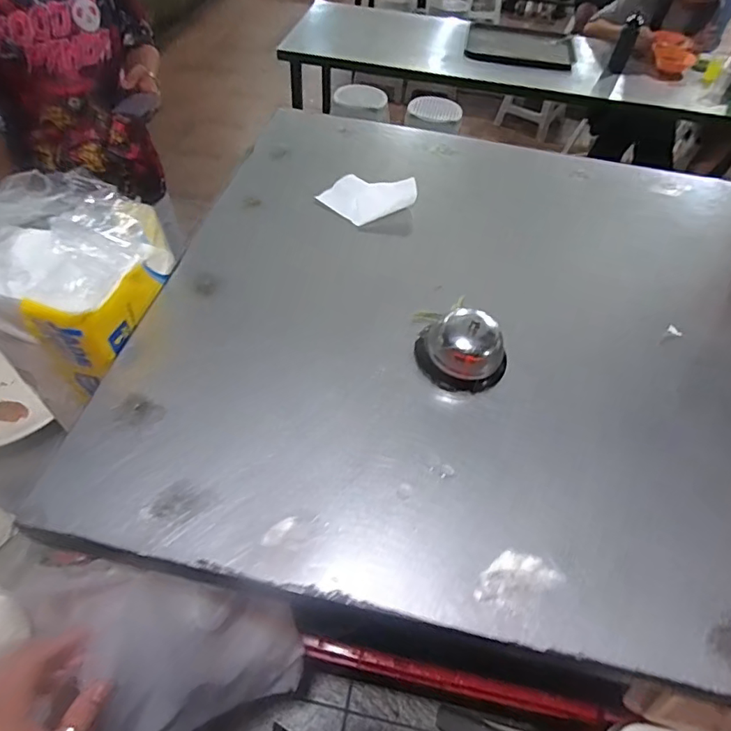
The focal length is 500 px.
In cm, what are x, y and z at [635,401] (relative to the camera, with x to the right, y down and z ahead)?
(23.3, 3.1, 42.8)

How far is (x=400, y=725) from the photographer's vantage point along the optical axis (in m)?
1.202

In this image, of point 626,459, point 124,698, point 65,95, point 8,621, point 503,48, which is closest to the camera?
point 626,459

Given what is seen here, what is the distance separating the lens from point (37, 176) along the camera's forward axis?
435 mm

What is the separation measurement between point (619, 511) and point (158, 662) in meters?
0.417

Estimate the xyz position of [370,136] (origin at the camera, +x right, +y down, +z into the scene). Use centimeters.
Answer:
(0.6, -31.1, 67.4)

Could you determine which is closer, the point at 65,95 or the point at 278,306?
the point at 278,306

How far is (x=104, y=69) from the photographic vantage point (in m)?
1.179

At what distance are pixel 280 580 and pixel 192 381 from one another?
17.8cm

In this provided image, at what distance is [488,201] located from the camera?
1.966ft

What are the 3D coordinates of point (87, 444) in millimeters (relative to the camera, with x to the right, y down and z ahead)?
(-214, 61, 382)

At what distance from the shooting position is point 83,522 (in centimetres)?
34.4

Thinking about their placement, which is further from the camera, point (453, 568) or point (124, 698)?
point (124, 698)

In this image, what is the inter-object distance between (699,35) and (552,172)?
2.161m

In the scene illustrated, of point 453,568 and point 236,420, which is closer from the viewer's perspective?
point 453,568

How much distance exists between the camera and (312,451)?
390mm

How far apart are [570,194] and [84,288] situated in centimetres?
54.3

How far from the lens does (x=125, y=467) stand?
1.217ft

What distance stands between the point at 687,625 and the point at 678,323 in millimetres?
284

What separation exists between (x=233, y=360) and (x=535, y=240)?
36.0 centimetres

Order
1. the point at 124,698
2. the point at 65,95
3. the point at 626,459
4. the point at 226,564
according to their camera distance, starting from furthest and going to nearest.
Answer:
the point at 65,95, the point at 124,698, the point at 626,459, the point at 226,564

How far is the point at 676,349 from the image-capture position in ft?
1.550

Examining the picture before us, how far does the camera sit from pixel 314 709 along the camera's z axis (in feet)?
3.972
